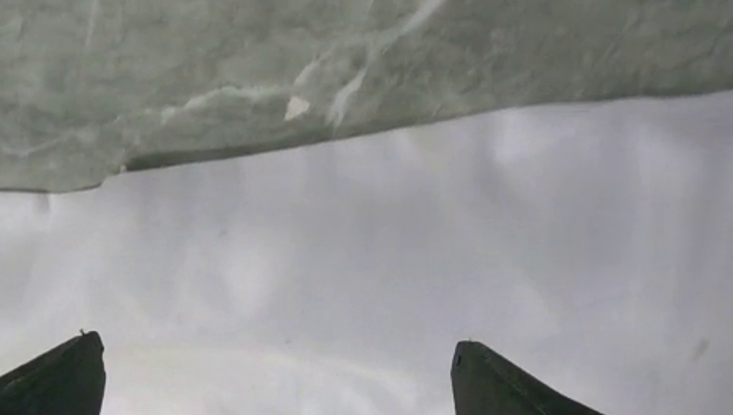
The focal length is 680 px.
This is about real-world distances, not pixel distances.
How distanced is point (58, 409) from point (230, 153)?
149mm

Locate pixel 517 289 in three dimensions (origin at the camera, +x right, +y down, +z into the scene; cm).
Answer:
(5.5, 3.1, 25.1)

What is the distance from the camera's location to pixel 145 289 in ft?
0.845

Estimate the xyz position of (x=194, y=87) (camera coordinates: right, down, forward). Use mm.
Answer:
(-63, -43, 244)

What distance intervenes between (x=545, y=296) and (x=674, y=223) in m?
0.049

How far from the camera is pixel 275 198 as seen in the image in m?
0.252

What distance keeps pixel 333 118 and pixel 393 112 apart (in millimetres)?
21

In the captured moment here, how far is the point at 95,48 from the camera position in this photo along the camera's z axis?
0.795ft

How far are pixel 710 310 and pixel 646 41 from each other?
0.099 meters

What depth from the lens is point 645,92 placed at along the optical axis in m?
0.231

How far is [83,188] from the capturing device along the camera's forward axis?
26.0 cm

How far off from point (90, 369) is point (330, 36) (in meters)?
0.144

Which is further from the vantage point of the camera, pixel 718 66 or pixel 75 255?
pixel 75 255

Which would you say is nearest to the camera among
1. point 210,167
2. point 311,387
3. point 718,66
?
point 718,66

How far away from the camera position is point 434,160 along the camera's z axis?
0.794ft

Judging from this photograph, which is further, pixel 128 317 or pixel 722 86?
pixel 128 317

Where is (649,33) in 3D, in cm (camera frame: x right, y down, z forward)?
(8.8, -5.4, 22.6)

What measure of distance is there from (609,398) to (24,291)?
9.46 inches

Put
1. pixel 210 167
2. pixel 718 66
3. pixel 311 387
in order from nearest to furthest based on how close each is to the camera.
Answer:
1. pixel 718 66
2. pixel 210 167
3. pixel 311 387

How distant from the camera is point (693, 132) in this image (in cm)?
23.2

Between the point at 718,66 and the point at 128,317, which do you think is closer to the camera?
the point at 718,66

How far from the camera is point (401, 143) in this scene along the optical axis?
0.242m

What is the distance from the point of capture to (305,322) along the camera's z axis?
25.6 cm
